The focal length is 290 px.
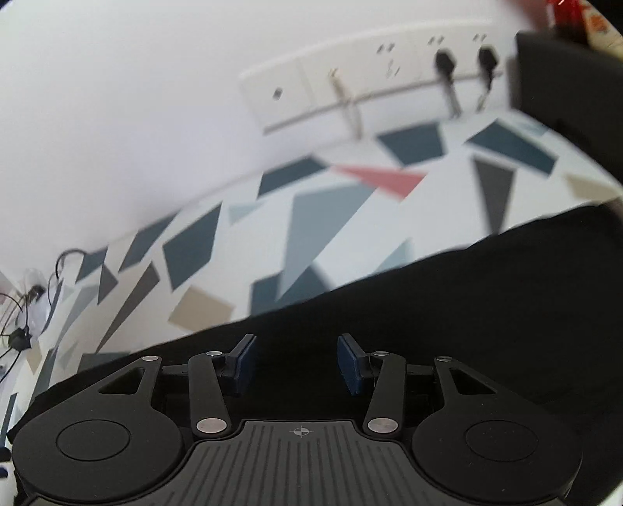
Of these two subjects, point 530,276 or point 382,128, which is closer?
point 530,276

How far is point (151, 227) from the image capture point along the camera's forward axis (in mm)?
450

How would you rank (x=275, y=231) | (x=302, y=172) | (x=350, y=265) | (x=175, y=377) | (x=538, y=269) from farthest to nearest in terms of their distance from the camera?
(x=302, y=172) → (x=275, y=231) → (x=350, y=265) → (x=538, y=269) → (x=175, y=377)

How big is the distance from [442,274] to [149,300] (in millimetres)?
301

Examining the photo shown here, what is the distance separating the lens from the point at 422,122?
0.349 m

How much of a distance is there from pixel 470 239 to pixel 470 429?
187 mm

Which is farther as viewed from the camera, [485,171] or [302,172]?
[302,172]

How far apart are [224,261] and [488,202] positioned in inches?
10.43

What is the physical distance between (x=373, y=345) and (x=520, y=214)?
0.584ft

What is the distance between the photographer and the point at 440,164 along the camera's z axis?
10.75 inches

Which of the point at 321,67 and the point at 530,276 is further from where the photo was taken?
the point at 321,67

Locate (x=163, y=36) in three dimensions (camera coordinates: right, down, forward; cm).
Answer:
(-18.3, -32.8, 27.5)

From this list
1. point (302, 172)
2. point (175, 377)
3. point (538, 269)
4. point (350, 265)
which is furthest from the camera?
point (302, 172)

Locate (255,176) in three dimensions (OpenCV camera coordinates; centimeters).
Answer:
(-5.9, -14.0, 41.0)

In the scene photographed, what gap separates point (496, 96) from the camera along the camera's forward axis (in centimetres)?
33.3

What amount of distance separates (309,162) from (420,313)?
0.284 meters

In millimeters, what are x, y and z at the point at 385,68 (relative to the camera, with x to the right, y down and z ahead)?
(133, -302, 343)

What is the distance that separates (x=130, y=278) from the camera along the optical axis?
366mm

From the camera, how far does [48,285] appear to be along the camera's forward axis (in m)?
0.527

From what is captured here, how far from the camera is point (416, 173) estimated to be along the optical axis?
27.7 cm

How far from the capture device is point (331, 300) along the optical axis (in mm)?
177

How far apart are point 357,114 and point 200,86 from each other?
23.6 cm

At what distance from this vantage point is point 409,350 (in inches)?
5.63
